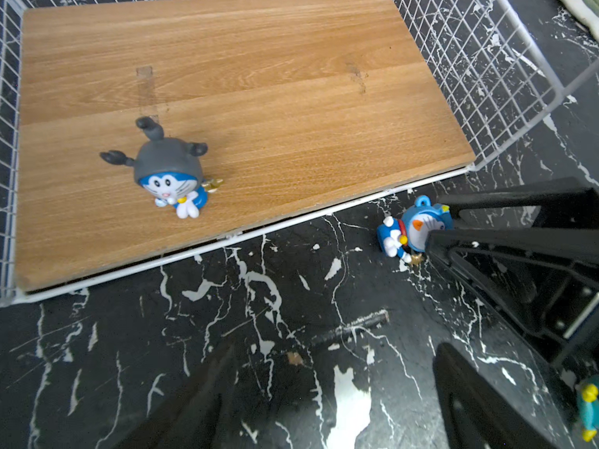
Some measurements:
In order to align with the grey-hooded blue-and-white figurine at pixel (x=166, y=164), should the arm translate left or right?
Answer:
left
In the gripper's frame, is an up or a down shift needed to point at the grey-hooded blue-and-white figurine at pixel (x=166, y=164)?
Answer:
up
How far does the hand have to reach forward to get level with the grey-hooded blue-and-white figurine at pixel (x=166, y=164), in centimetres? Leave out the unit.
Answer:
5.5
